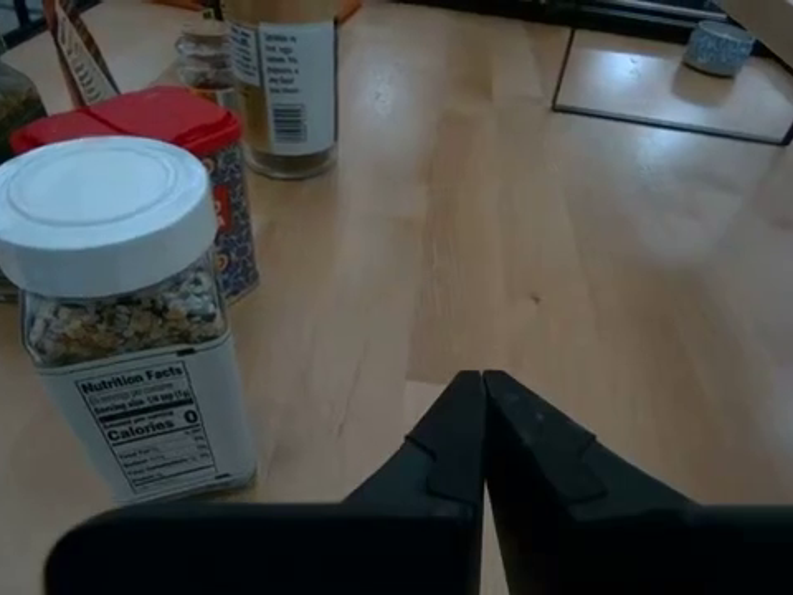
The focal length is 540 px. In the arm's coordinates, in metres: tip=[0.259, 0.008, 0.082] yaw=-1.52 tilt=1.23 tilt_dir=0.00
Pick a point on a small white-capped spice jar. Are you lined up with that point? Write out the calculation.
Small white-capped spice jar: at (93, 214)
Going straight down, the gripper lands at: (427, 575)
Error right in the image ~ -0.080 m
Error up in the image ~ 0.019 m
Image right, in the arm's axes = (cos(yaw), sin(yaw)) = (cos(-1.52), sin(-1.52)) = (0.051, -0.999)
Image up, in the arm's axes = (-sin(yaw), cos(yaw)) = (0.999, 0.051)
Move = error right * image right + error up * image up = -0.080 * (0.051, -0.999) + 0.019 * (0.999, 0.051) = (0.015, 0.081) m
Target = tip + move = (0.259, 0.008) + (0.015, 0.081) = (0.274, 0.089) m
Length of the move = sqrt(0.015**2 + 0.081**2) = 0.082 m
Lined up (within 0.02 m)? 0.082 >= 0.02, so no
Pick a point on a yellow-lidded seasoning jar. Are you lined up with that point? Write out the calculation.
Yellow-lidded seasoning jar: at (284, 33)
Going straight down, the gripper lands at: (427, 575)
Error right in the image ~ -0.082 m
Error up in the image ~ 0.209 m
Image right, in the arm's axes = (cos(yaw), sin(yaw)) = (cos(-1.52), sin(-1.52)) = (0.051, -0.999)
Image up, in the arm's axes = (-sin(yaw), cos(yaw)) = (0.999, 0.051)
Move = error right * image right + error up * image up = -0.082 * (0.051, -0.999) + 0.209 * (0.999, 0.051) = (0.205, 0.093) m
Target = tip + move = (0.259, 0.008) + (0.205, 0.093) = (0.464, 0.101) m
Length of the move = sqrt(0.205**2 + 0.093**2) = 0.225 m
Lined up (within 0.02 m)? 0.225 >= 0.02, so no
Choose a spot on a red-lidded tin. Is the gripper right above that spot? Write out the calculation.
Red-lidded tin: at (164, 114)
Going straight down, the gripper lands at: (427, 575)
Error right in the image ~ -0.105 m
Error up in the image ~ 0.115 m
Image right, in the arm's axes = (cos(yaw), sin(yaw)) = (cos(-1.52), sin(-1.52)) = (0.051, -0.999)
Image up, in the arm's axes = (-sin(yaw), cos(yaw)) = (0.999, 0.051)
Move = error right * image right + error up * image up = -0.105 * (0.051, -0.999) + 0.115 * (0.999, 0.051) = (0.110, 0.111) m
Target = tip + move = (0.259, 0.008) + (0.110, 0.111) = (0.369, 0.119) m
Length of the move = sqrt(0.110**2 + 0.111**2) = 0.156 m
Lined up (within 0.02 m)? 0.156 >= 0.02, so no
